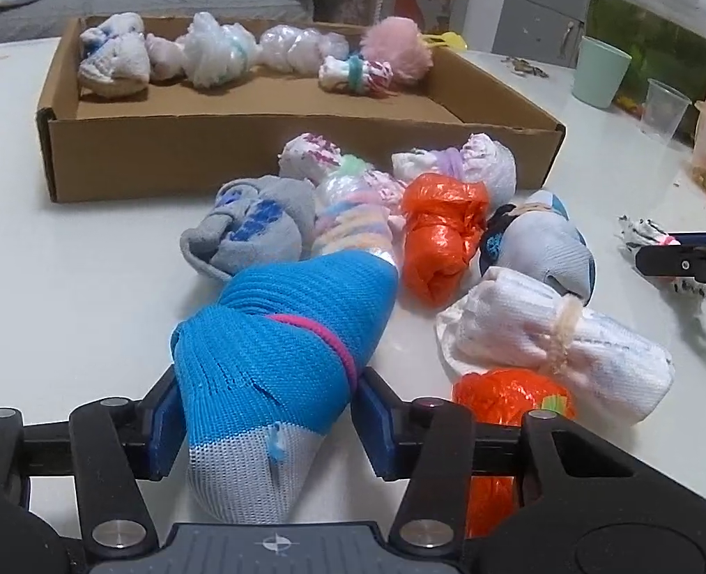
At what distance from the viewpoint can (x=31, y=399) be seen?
15.2cm

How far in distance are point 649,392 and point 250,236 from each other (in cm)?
16.4

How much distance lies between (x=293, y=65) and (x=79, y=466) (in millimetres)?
411

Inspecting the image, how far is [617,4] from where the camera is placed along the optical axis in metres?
0.625

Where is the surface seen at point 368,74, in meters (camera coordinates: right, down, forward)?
(0.016, -0.175, 0.410)

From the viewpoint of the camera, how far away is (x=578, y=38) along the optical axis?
1368mm

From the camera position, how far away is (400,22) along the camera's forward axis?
0.436 meters

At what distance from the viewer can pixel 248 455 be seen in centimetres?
11.6

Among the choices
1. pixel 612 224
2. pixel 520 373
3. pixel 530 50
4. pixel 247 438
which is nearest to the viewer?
pixel 247 438

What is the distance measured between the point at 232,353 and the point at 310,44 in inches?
14.65

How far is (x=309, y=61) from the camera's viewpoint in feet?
1.391

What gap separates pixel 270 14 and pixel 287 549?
1.335 metres

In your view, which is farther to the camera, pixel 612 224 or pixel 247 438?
pixel 612 224

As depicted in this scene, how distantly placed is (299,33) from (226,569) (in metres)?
0.446

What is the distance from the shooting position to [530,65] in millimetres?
723

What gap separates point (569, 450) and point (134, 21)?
1.346 feet

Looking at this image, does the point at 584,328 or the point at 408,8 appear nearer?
the point at 584,328

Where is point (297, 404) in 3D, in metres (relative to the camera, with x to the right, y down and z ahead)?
(-0.013, 0.029, 0.125)

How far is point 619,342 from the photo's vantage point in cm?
18.0

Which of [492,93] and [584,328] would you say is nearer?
[584,328]

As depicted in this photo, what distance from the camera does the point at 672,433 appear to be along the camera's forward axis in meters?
0.204

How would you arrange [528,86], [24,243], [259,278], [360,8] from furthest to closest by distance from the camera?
[360,8] > [528,86] > [24,243] > [259,278]

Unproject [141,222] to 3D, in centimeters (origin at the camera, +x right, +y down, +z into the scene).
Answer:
(-10.3, -3.2, 24.0)
